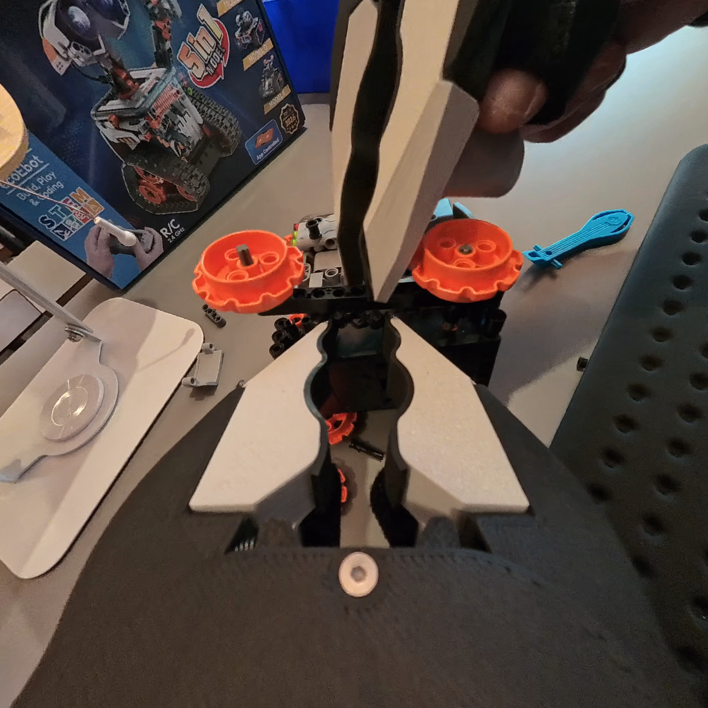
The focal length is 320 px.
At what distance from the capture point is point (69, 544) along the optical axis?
23.8 cm

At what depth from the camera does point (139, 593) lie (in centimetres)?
5.1

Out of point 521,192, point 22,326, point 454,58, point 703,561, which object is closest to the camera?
point 454,58

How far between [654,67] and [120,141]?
539 millimetres

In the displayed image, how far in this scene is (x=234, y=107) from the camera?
35.4 centimetres

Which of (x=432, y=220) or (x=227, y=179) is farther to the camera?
(x=227, y=179)

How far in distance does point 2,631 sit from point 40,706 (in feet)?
1.016

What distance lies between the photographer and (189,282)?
346mm

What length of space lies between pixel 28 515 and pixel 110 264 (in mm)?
238

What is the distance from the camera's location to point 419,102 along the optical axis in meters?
0.087

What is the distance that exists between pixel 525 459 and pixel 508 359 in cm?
17.0

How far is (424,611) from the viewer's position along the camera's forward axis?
1.76 inches

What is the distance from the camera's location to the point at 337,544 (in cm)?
19.6

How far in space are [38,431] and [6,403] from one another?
0.255 ft

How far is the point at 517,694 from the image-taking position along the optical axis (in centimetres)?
3.8

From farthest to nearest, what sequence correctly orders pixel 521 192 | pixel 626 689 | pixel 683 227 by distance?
pixel 521 192
pixel 683 227
pixel 626 689

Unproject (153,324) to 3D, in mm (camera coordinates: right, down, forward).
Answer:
(-201, -30, 323)

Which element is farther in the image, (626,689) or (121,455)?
(121,455)

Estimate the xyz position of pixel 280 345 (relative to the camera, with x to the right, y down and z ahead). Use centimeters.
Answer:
(-3.4, -0.4, 14.8)

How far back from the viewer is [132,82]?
28.8 centimetres

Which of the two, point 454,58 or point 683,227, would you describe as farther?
point 683,227

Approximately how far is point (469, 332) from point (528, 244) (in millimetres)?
179

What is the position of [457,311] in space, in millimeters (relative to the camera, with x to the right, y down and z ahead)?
(44, -18, 130)
